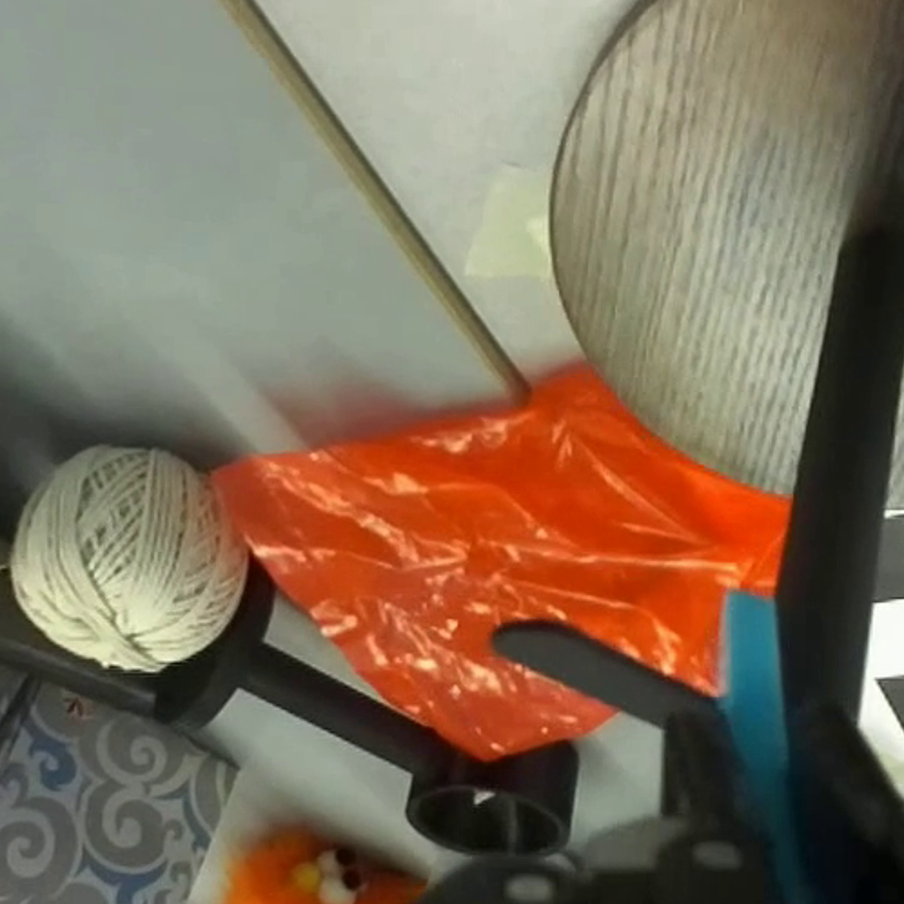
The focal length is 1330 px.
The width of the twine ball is 3.0 in.
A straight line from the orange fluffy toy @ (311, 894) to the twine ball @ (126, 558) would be 11.1 in long.
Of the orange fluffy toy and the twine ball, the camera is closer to the twine ball.
